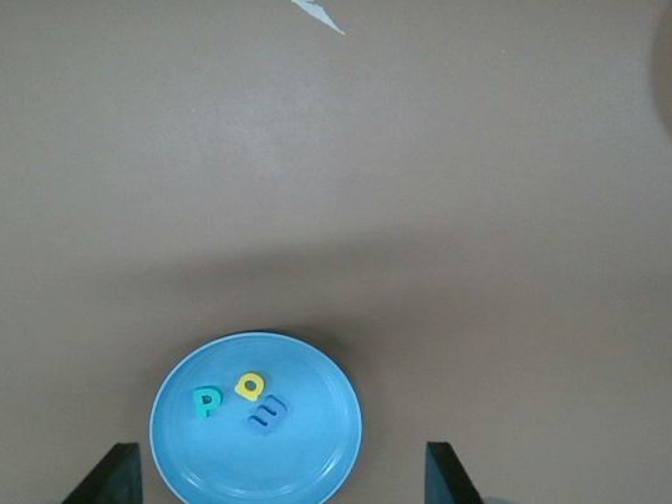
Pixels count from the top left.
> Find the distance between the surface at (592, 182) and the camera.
47.2 cm.
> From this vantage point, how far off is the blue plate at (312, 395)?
46.3 cm or so.
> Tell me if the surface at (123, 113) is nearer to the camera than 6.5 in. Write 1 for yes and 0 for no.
0
